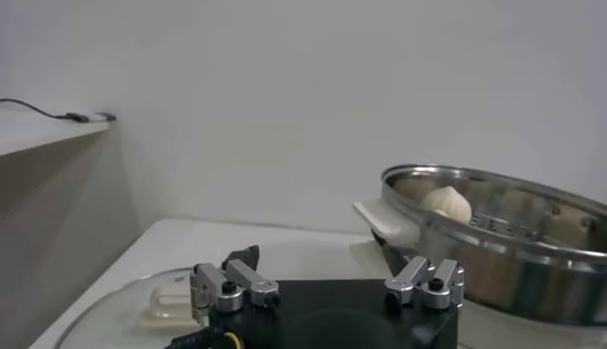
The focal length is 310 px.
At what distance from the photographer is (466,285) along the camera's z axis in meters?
0.29

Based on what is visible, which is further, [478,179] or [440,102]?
[440,102]

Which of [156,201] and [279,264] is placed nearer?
[279,264]

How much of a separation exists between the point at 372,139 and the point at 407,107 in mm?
99

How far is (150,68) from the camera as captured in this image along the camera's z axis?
61.9 centimetres

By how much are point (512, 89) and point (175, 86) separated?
27.64 inches

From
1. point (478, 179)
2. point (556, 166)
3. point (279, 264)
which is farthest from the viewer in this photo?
point (556, 166)

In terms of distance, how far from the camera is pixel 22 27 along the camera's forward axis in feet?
1.93

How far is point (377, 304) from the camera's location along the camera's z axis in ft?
0.53

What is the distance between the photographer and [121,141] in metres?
0.66

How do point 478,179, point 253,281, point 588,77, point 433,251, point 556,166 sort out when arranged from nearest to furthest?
point 253,281 < point 433,251 < point 478,179 < point 588,77 < point 556,166

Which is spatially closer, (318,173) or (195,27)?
(195,27)

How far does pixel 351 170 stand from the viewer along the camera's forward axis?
2.291 ft

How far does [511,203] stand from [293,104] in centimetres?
43.4

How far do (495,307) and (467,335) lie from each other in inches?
1.86

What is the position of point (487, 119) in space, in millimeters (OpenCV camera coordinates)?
(391, -126, 670)

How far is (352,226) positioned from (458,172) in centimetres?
29.3

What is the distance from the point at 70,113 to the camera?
580 mm

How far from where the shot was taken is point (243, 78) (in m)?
0.63

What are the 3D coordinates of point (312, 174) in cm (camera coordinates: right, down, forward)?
(1.3, -0.5, 69.9)

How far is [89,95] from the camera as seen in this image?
631mm

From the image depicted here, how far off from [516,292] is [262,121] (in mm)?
525

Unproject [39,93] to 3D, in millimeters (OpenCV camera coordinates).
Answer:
(-543, -171, 627)
